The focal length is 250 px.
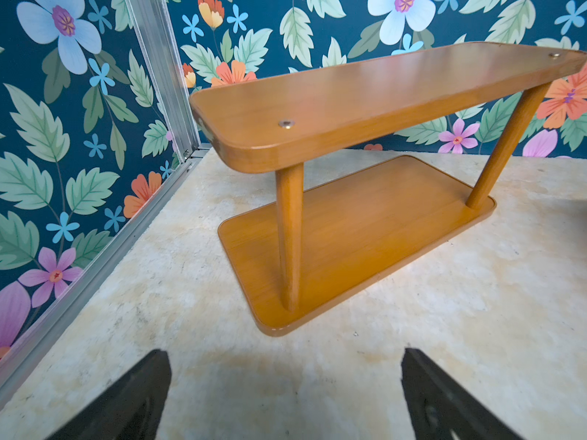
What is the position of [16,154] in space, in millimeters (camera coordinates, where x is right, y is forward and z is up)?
(-253, 226, 56)

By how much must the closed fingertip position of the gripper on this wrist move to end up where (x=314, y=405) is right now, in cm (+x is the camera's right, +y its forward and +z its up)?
(1.3, 6.4, -6.2)

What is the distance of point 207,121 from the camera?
12.3 centimetres

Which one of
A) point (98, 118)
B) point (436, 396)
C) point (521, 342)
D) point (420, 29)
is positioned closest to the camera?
point (436, 396)

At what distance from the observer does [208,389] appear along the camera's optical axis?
169 mm

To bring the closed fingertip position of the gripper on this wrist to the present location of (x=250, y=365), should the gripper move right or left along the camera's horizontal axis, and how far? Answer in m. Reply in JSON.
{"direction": "left", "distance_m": 0.032}

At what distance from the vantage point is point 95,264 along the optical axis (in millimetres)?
282

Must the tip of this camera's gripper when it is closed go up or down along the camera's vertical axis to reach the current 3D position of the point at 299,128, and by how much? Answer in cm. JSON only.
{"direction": "up", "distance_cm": 9.0}

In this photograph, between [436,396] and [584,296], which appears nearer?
[436,396]

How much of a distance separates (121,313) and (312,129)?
0.23m

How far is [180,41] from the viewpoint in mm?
380

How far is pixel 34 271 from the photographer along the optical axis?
0.793 feet

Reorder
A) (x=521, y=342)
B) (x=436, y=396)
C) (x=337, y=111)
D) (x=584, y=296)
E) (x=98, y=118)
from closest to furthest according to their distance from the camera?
1. (x=436, y=396)
2. (x=337, y=111)
3. (x=521, y=342)
4. (x=584, y=296)
5. (x=98, y=118)

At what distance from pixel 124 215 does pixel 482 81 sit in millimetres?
403

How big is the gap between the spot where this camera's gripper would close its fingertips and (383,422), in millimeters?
102

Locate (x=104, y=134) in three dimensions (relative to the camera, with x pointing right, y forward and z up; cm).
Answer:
(-23.5, 30.7, 10.0)

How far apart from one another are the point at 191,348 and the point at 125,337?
0.06m

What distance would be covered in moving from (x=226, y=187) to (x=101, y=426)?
0.33 m

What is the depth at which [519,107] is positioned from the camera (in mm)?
224

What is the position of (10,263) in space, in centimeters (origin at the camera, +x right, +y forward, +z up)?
(-25.6, 22.4, -3.7)

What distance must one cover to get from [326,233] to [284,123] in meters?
0.16

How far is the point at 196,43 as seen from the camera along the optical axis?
14.88 inches

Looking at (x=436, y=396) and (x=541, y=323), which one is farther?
(x=541, y=323)

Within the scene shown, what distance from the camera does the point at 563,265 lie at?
228 millimetres

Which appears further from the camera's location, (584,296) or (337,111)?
(584,296)

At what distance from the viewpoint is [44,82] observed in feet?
0.80

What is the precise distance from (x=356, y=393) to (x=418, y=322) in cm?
7.3
